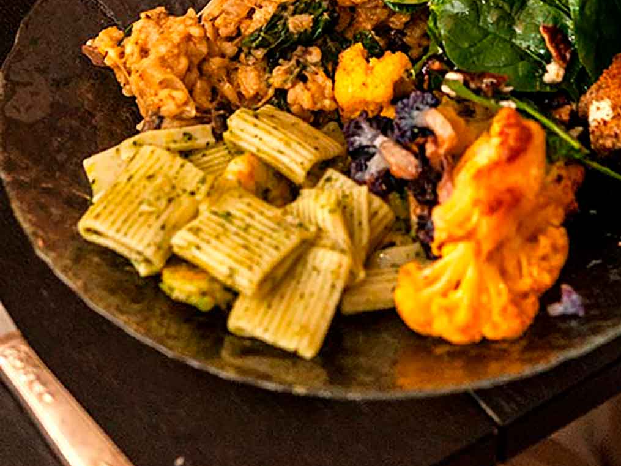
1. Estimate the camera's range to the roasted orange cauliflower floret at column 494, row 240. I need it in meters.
0.632 m
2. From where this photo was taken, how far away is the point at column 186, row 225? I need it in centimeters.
64.4 cm
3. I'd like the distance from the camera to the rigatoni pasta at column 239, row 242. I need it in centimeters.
63.6 cm
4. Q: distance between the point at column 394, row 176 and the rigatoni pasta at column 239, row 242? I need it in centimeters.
5.5 cm
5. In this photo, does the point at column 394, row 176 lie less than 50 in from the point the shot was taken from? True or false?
True
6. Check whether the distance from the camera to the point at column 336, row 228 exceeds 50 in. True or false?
False
